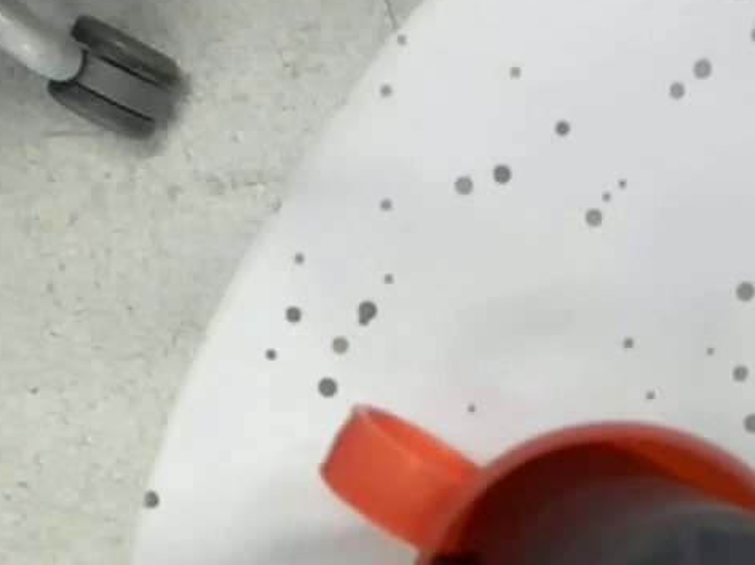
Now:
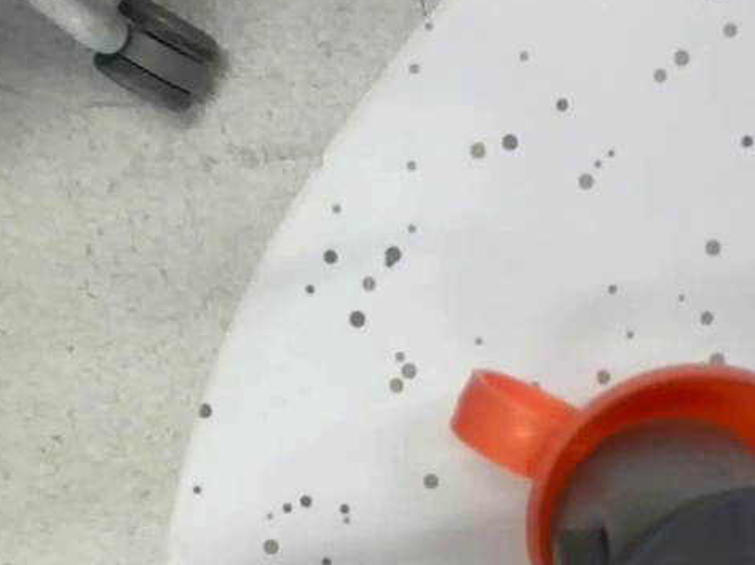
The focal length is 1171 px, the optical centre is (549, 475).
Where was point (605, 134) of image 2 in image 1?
[613, 161]
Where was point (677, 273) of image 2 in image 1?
[704, 323]
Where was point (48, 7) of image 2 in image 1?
out of view
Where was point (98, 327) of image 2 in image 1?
[62, 368]
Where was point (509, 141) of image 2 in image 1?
[501, 173]
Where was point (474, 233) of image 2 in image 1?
[463, 282]
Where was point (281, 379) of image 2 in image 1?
[240, 458]
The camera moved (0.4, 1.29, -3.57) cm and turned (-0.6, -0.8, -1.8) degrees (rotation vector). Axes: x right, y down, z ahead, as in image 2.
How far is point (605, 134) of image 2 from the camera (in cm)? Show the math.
In image 1: (613, 161)
Lens distortion: small
Corrected for the turn = (613, 161) rotated by (0.6, 0.8, 1.8) degrees = (640, 150)
Shift in x = 640 − 605 = 35 px
Pixels from centre = 640 − 549 = 91 px
Depth = (focal length × move right − pixels from centre × move ahead) / shift = (1171 × 0.4 − 91 × (-3.57)) / 35 = (468.4 − (-324.87)) / 35 = 793.27 / 35 = 22.7 cm
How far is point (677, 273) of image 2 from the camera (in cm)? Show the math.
In image 1: (704, 323)
Lens distortion: small
Corrected for the turn = (704, 323) rotated by (0.6, 0.8, 1.8) degrees = (726, 315)
Shift in x = 726 − 677 = 49 px
Pixels from centre = 726 − 549 = 177 px
Depth = (focal length × move right − pixels from centre × move ahead) / shift = (1171 × 0.4 − 177 × (-3.57)) / 49 = (468.4 − (-631.89)) / 49 = 1100.29 / 49 = 22.5 cm
